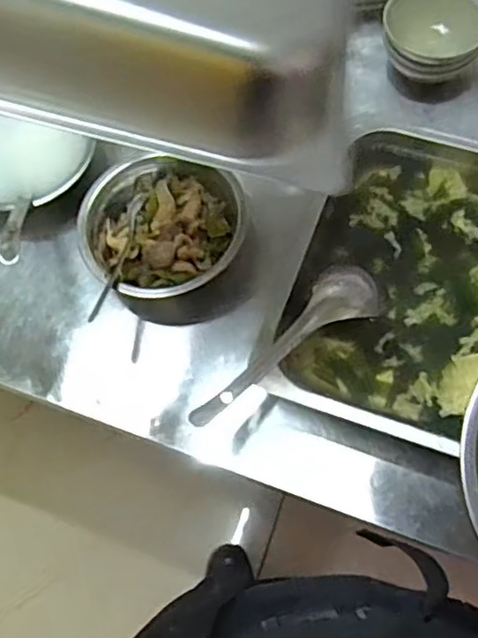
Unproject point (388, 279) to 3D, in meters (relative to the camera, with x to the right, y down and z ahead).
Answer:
(0.154, -0.041, 0.651)

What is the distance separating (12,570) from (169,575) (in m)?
0.324

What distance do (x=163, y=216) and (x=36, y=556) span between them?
1040 mm

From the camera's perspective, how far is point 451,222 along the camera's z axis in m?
0.653

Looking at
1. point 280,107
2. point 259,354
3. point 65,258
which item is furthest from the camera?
point 65,258

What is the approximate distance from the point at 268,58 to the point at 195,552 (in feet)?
4.175

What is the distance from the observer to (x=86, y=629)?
1411 mm

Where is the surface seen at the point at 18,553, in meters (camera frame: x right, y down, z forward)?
(-0.460, 0.490, 1.440)

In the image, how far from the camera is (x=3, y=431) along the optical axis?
150.4 centimetres

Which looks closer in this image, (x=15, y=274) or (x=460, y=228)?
(x=460, y=228)

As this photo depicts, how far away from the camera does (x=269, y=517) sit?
4.430ft

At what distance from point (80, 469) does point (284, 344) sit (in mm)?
1034

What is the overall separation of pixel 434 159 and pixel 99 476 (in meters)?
1.098

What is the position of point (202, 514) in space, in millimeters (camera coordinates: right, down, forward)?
(-75, 416, 1429)

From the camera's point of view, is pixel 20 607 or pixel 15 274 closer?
pixel 15 274

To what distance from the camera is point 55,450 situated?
150.5 cm

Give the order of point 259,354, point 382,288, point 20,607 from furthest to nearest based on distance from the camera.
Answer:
point 20,607 → point 382,288 → point 259,354

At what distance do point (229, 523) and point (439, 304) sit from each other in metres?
0.924

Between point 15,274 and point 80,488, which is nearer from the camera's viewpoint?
point 15,274

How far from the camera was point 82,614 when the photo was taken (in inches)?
55.97

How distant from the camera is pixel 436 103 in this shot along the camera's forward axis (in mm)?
740

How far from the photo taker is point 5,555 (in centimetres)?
143.7

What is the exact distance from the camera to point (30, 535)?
1464mm
